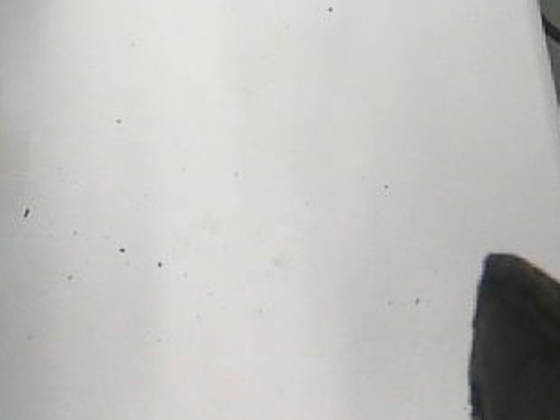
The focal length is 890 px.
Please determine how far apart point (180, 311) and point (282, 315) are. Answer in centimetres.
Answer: 3.5
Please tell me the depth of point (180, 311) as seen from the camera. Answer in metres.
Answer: 0.309
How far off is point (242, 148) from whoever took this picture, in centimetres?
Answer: 32.4
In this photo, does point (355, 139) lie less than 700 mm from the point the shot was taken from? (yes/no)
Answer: Yes
